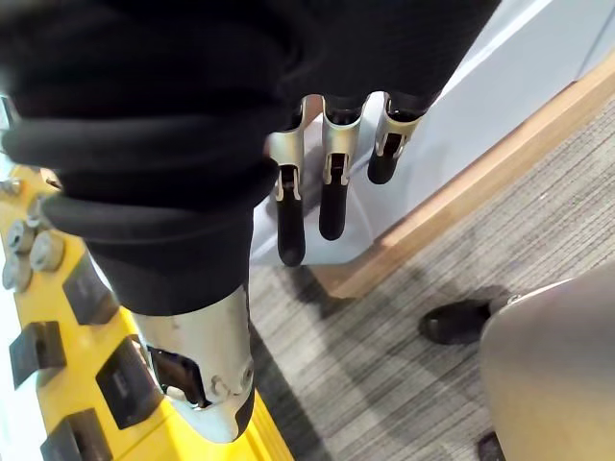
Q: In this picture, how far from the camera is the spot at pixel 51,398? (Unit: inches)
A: 23.5
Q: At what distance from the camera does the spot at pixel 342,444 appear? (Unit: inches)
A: 22.6
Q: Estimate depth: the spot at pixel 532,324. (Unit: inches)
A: 5.2
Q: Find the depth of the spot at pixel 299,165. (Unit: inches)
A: 4.8
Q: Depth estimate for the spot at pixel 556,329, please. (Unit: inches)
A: 4.7
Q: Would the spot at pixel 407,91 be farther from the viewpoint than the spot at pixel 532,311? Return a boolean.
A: false
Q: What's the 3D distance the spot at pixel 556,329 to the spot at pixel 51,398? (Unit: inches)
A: 33.0
